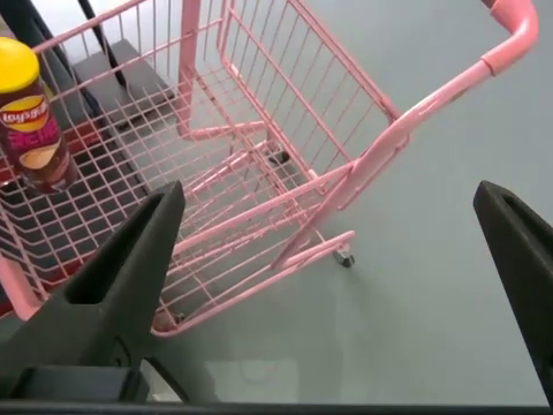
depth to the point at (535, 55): 1588 millimetres.
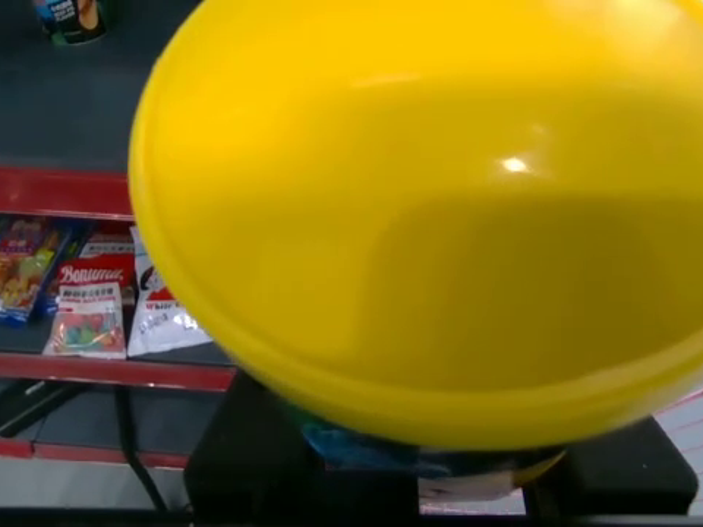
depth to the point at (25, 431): 1091 millimetres.
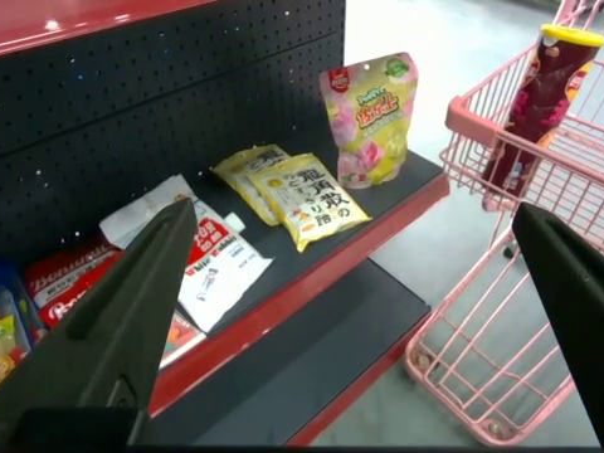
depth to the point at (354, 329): 923 millimetres.
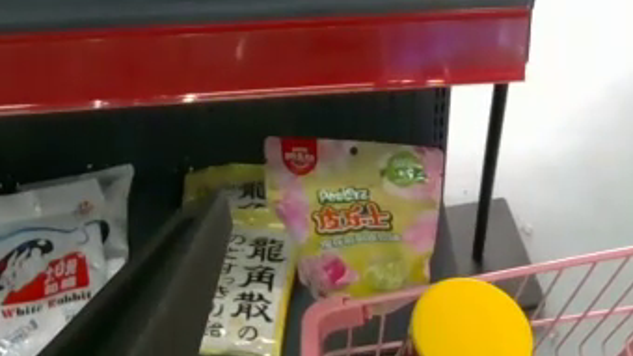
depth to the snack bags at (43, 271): 699 millimetres.
